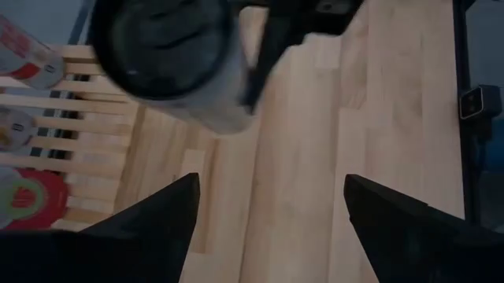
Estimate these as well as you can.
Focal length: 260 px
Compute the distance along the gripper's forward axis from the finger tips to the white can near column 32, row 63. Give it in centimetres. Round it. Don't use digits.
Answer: Twenty-three centimetres.
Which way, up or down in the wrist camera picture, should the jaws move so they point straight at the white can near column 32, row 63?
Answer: Up.
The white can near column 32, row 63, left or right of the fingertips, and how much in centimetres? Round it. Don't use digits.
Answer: Left twenty-eight centimetres.
